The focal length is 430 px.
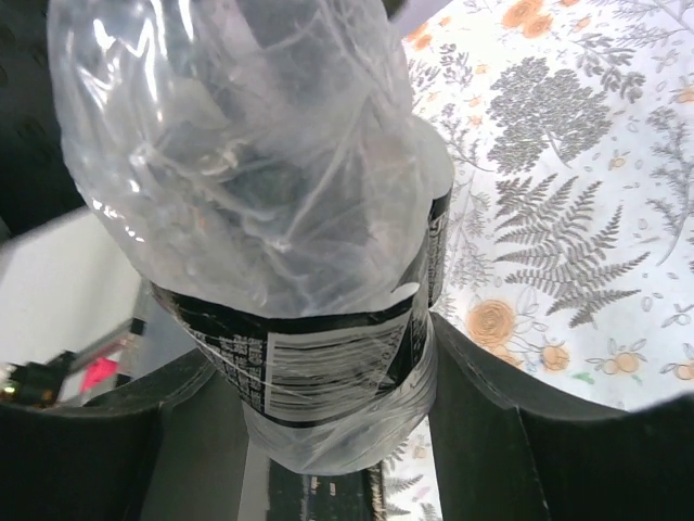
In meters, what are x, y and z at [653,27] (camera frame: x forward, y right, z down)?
(0.357, 0.259, -0.201)

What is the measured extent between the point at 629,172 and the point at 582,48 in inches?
6.08

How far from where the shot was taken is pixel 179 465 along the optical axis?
7.0cm

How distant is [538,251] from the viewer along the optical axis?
1.122ft

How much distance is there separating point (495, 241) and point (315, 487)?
0.278m

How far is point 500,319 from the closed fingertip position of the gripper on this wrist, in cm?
22.7

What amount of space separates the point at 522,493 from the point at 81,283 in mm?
2464

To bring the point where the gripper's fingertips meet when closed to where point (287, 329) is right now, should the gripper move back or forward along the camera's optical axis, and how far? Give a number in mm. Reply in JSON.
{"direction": "back", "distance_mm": 78}

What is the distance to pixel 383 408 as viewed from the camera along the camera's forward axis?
0.334ft

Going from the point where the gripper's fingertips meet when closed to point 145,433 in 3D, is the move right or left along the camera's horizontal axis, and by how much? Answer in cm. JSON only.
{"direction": "left", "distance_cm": 2.7}

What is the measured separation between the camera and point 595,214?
0.323 meters

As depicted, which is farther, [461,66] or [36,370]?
[36,370]

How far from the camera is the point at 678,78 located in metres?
0.325

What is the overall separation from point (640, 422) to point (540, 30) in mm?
509

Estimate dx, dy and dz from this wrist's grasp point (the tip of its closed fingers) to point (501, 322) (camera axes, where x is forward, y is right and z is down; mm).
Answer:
(187, 123, 26)

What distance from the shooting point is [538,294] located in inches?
12.88

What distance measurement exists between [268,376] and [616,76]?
41.5cm

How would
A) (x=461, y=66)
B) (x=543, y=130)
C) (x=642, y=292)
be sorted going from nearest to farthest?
(x=642, y=292) < (x=543, y=130) < (x=461, y=66)

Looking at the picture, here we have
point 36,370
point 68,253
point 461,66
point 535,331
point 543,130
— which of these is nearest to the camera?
point 535,331

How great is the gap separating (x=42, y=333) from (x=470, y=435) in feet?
7.777

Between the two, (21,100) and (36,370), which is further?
(36,370)

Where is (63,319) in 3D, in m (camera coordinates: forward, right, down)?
(2.029, -1.367, 0.261)

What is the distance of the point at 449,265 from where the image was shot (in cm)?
39.4

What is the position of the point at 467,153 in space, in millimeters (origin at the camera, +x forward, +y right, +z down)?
(437, 124, -115)

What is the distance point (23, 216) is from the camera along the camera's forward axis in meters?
0.126

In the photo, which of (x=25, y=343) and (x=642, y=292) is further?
(x=25, y=343)

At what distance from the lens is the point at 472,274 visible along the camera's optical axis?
374mm
